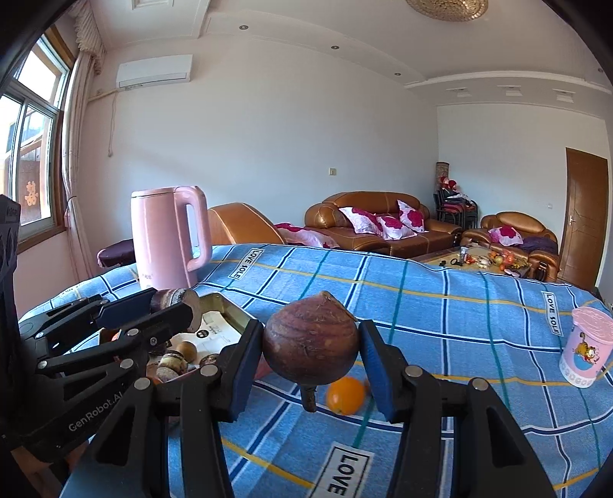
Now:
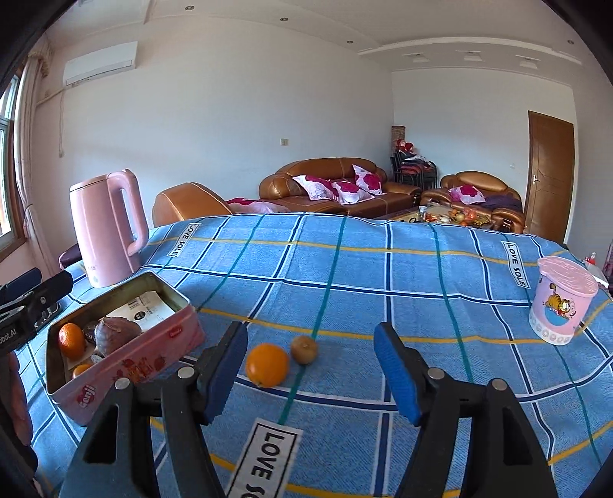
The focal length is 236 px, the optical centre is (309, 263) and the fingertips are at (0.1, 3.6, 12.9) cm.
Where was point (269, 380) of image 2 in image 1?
[348, 409]
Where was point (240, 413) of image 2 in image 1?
[317, 437]
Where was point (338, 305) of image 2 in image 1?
[402, 345]
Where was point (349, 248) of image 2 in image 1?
[411, 291]
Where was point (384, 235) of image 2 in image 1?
[442, 282]
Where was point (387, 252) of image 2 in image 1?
[444, 298]
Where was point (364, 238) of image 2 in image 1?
[424, 283]
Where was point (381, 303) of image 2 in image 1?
[438, 345]
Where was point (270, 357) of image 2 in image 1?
[350, 389]
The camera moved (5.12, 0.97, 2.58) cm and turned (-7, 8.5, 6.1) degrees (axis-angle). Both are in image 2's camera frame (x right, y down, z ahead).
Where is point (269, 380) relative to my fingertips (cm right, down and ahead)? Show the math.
Same point in image 1: (348, 409)
Lens distortion: too large to triangulate
Estimated depth ≈ 16.9 cm
Right of the camera ≈ -3.2 cm
Down from the camera ≈ 9.3 cm
From the fingertips = (right, down, depth) − fingertips = (-3.2, 9.3, 16.9) − (0.1, 3.6, 12.9) = (-3.3, 5.7, 4.0) cm
Would the fingertips close on that exact spot? no
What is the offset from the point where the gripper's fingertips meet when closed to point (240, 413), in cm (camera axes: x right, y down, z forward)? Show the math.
Same point in image 1: (317, 437)
Lens distortion: too large to triangulate
Estimated depth ≈ 15.3 cm
Right of the camera ≈ -5.5 cm
Down from the camera ≈ 11.9 cm
From the fingertips = (right, down, depth) − fingertips = (-5.5, 11.9, 15.3) − (0.1, 3.6, 12.9) = (-5.6, 8.3, 2.4) cm
Would the fingertips close on that exact spot? no
